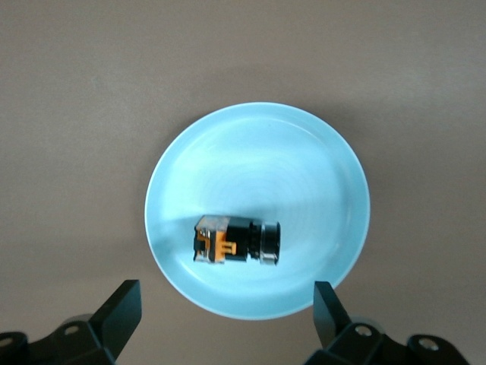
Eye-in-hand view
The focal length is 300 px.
[request] If I want the jaws centered on the orange switch vertically in the wrist view, how far up or down do I go? Tell me briefly.
[reply] Shift 1.4 centimetres up to line up.
[request] distance camera the orange switch
Tell me briefly.
[reply] The orange switch sits about 22.5 centimetres away.
[request] Suppose you drive the end effector forward by 21 centimetres. Would you still come up short of the blue plate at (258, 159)? (Y/N)
[reply] N
